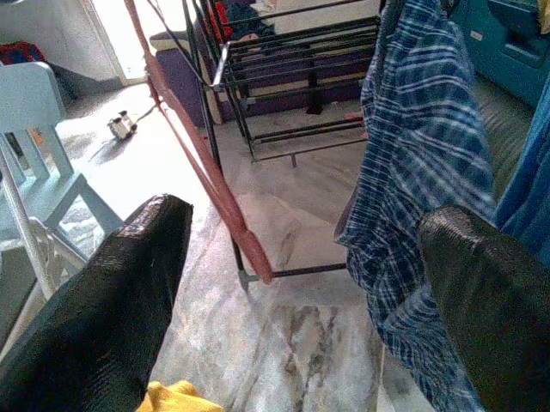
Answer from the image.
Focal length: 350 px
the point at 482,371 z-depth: 7.6 centimetres
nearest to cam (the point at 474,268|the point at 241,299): the point at 474,268
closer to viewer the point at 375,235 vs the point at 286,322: the point at 375,235
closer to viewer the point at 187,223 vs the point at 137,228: the point at 137,228
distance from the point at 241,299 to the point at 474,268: 97.9 centimetres
